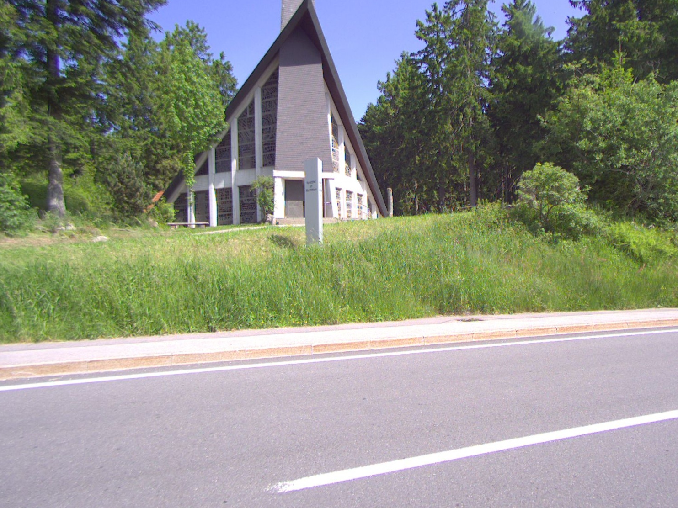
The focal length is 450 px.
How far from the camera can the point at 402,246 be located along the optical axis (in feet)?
39.5

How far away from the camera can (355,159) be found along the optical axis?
35.5 m

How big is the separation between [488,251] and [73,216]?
1482 centimetres

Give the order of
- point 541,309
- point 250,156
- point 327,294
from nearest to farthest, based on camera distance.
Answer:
point 327,294 → point 541,309 → point 250,156

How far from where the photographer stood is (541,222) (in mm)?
15421

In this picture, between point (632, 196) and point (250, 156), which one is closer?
point (632, 196)

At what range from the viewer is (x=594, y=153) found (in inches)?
655

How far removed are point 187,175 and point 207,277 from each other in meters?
19.2

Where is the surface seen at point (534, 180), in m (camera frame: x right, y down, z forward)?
(6.53, -2.35, 14.79)

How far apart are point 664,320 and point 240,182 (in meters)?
25.9

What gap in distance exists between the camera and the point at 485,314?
10.5 meters

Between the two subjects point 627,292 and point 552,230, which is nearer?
point 627,292

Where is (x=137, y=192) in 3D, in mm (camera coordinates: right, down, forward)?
(-9588, -2825, 21914)

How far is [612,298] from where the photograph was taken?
1245 cm

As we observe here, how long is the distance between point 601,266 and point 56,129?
19615 mm

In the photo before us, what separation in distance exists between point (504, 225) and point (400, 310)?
202 inches

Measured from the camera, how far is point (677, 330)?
8.62 metres

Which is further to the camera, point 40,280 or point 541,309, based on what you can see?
point 541,309

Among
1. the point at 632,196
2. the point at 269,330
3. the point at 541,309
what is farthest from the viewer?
the point at 632,196

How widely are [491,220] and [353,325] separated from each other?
27.1ft

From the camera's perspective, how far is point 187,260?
9414 millimetres

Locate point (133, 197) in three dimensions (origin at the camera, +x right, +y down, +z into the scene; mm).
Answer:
(-9584, -2567, 21505)

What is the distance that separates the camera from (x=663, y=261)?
14.5 m
